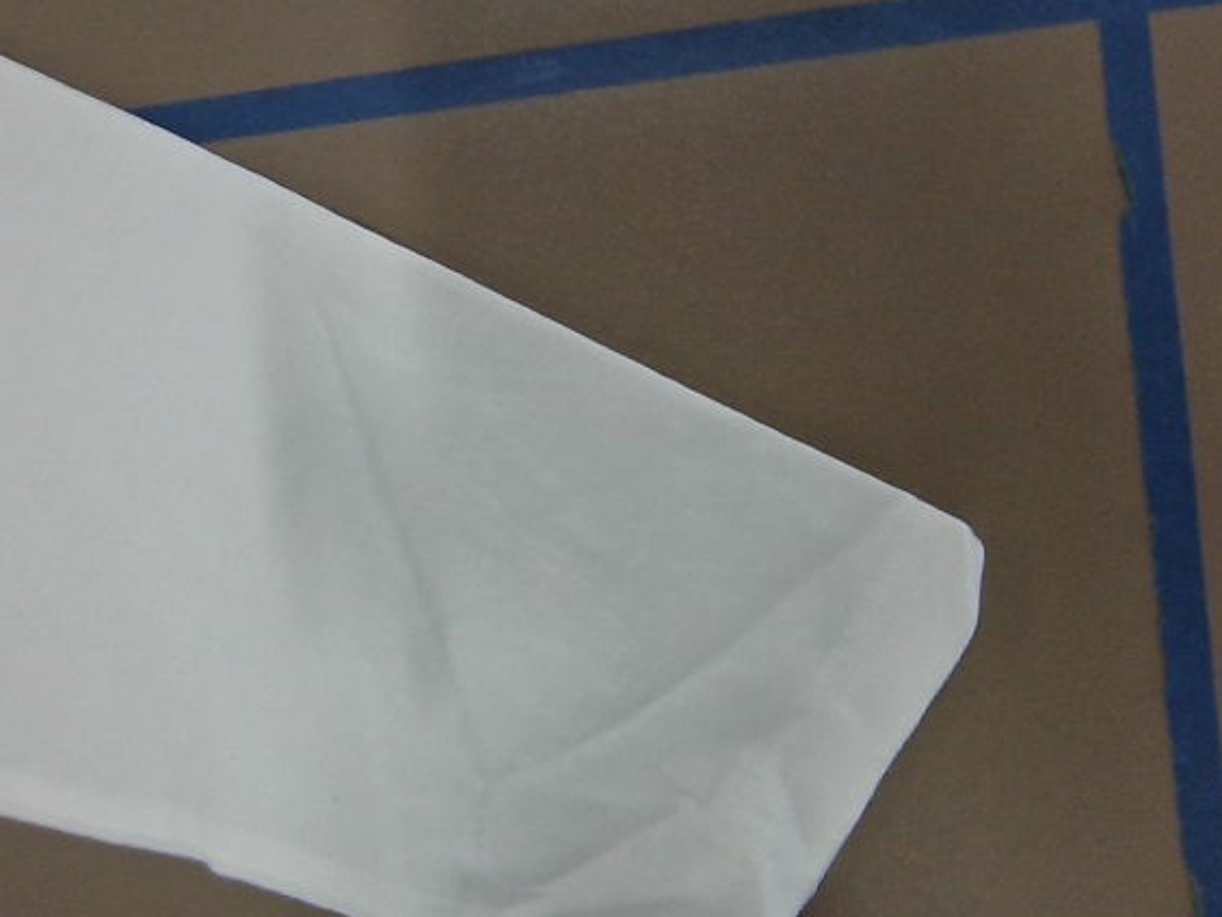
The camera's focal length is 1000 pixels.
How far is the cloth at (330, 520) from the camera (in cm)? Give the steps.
Real size ~ 14.7 cm
Endpoints: (173, 854), (449, 271)
Size in the image = sqrt((449 - 173)**2 + (854 - 271)**2) = 645 px
Depth = focal length * real size / size in the image = 1000 * 14.7 / 645 = 22.8 cm
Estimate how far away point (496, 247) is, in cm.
22.0
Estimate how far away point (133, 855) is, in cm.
23.0
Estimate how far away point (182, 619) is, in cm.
22.7
